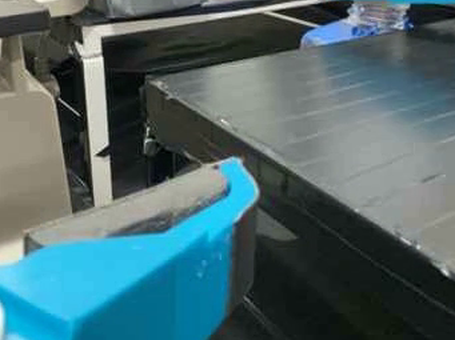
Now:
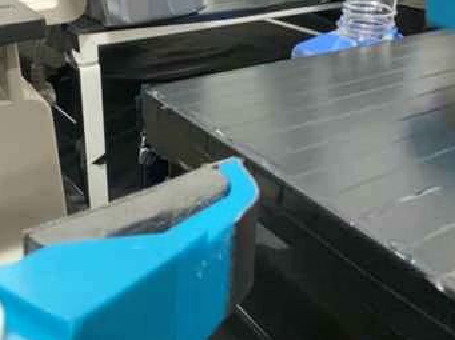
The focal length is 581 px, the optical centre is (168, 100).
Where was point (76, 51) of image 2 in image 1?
[80, 43]
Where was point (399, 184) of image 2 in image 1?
[404, 172]
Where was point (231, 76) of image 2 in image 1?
[235, 67]
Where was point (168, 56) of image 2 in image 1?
[171, 49]
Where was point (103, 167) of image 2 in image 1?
[106, 159]
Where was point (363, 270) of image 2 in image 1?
[369, 256]
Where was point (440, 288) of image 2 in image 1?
[446, 273]
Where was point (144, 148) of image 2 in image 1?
[148, 139]
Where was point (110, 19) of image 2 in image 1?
[113, 11]
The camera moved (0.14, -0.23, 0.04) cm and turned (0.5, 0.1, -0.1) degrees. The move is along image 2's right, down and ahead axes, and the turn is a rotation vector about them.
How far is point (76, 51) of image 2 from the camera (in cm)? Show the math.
Match in image 1: (80, 43)
Lens distortion: small
Without the rotation = (80, 43) rotated by (-0.5, -0.1, 0.1) degrees = (79, 48)
Parallax in x = 79 − 76 = 3 px, too small to triangulate
Depth by eye ≈ 40.9 cm
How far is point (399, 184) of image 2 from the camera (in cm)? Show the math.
Match in image 1: (404, 172)
Lens distortion: small
Without the rotation = (404, 172) rotated by (-0.5, -0.1, 0.1) degrees = (403, 178)
Parallax in y = 178 − 184 = -6 px, too small to triangulate
Depth by eye ≈ 19.6 cm
